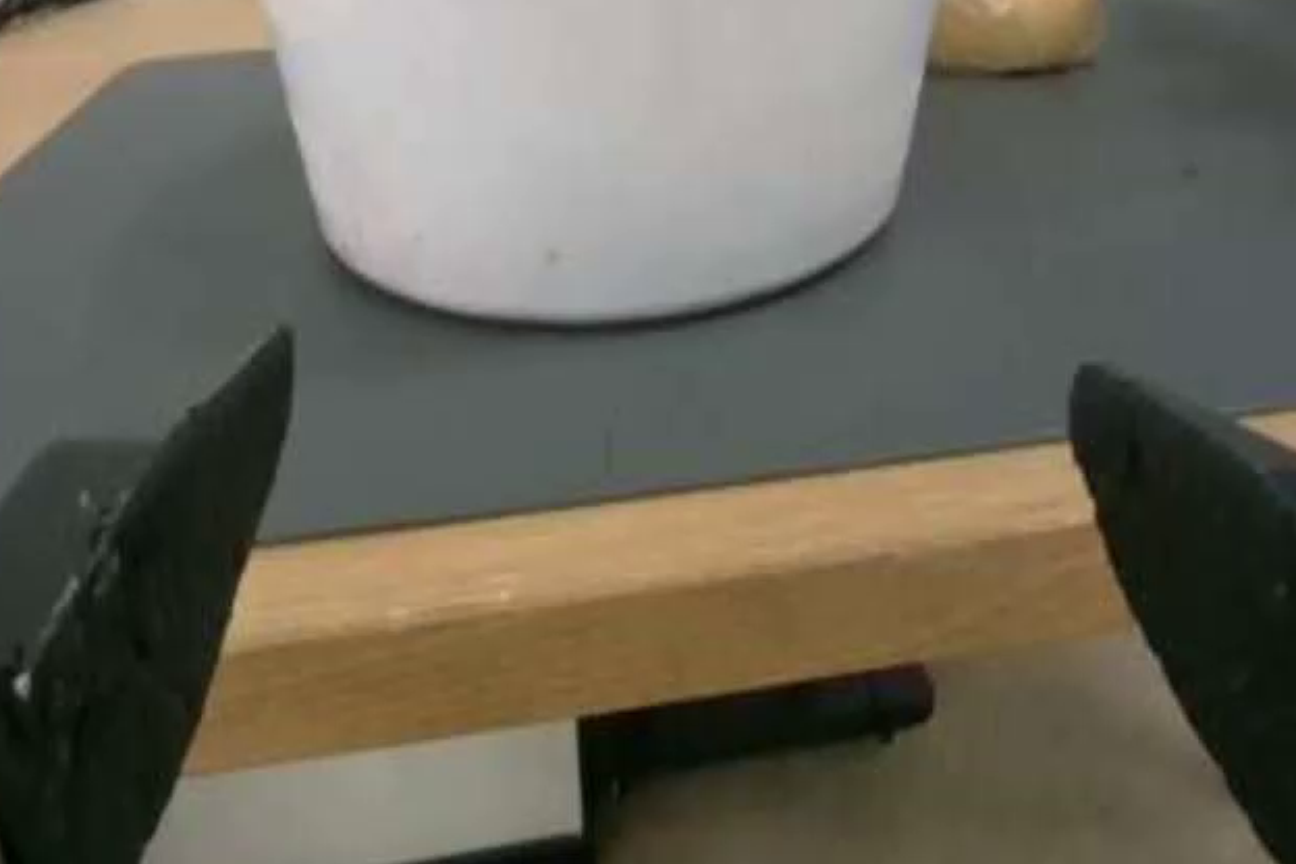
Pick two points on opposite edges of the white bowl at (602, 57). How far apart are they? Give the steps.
Real size ~ 18.4 cm
Edges: (282, 82), (930, 32)
Apparent size = sqrt((930 - 282)**2 + (82 - 32)**2) = 650 px
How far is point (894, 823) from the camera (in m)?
1.162
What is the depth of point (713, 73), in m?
0.251
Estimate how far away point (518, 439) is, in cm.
24.8
